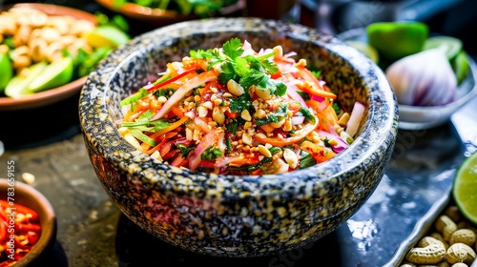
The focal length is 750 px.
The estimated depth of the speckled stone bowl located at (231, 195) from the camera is 0.430 m.
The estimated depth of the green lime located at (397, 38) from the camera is 0.646 m.
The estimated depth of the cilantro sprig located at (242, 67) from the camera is 0.490 m.
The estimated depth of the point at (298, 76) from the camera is 0.535 m.
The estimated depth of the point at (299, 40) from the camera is 0.568 m.
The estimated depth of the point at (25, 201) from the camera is 0.514 m.
